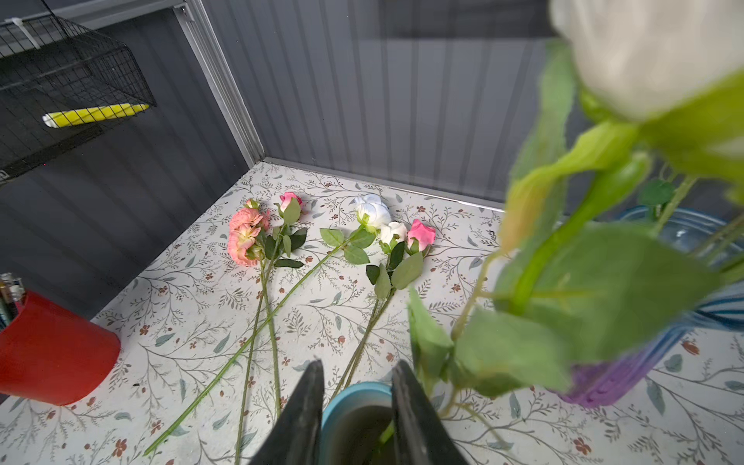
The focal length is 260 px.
[request] From the camera's view, the space between the pink rose at column 422, row 233 and the green stem at column 202, row 394 lies on which side of the green stem at column 202, row 394, right or left?
[reply] Right.
[request] If the photo were rotated 180 degrees, which side of the green stem at column 202, row 394 would the pink rose at column 422, row 233 be on, left or right?
[reply] Left.
[request] If the photo is rotated 90 degrees clockwise, which ends up farther left: the green stem at column 202, row 394 or the pink rose at column 422, row 233?
[reply] The green stem.
